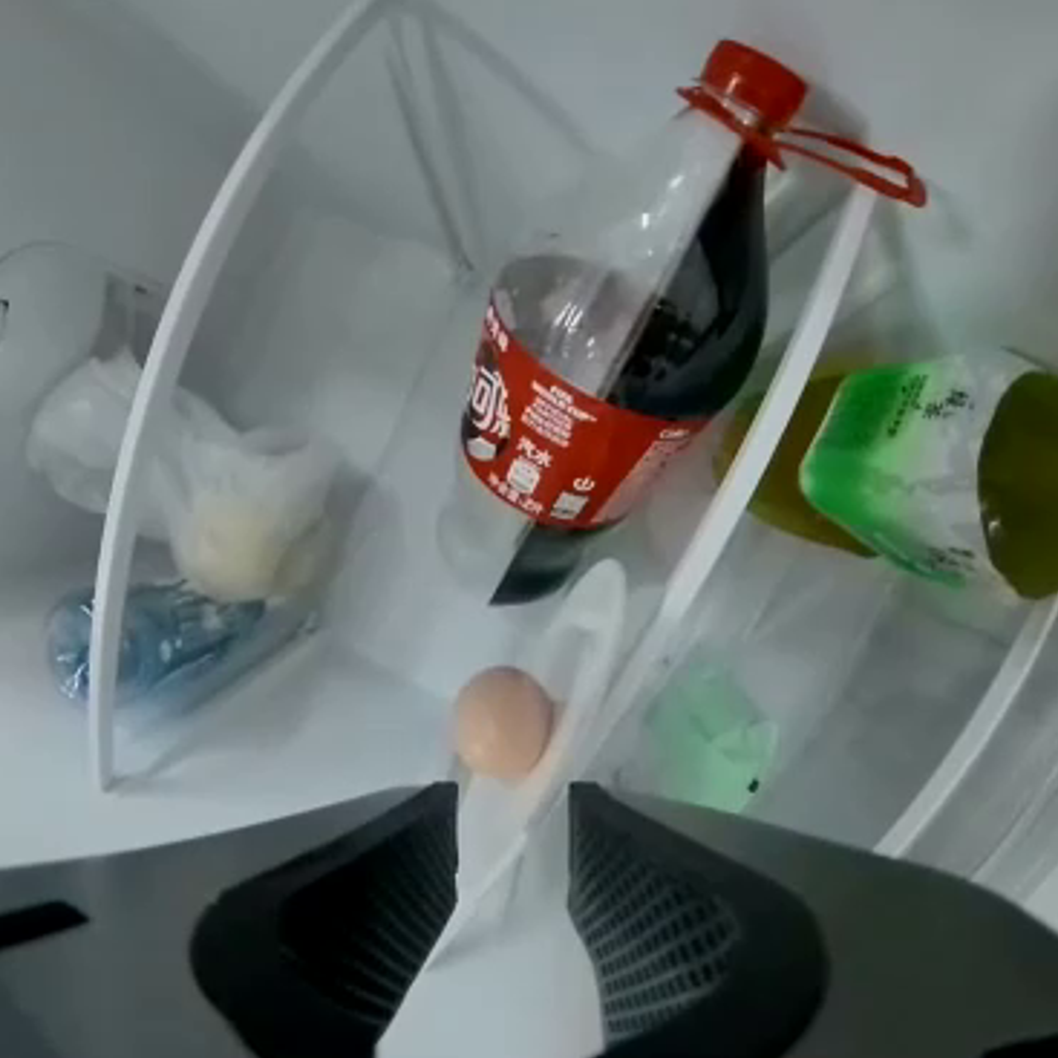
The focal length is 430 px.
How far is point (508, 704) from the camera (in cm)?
16.1
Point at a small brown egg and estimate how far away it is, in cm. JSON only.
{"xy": [500, 719], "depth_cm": 15.7}
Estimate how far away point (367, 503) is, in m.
0.41
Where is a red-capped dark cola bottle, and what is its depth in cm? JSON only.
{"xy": [606, 405], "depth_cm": 13.7}
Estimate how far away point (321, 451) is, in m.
0.30
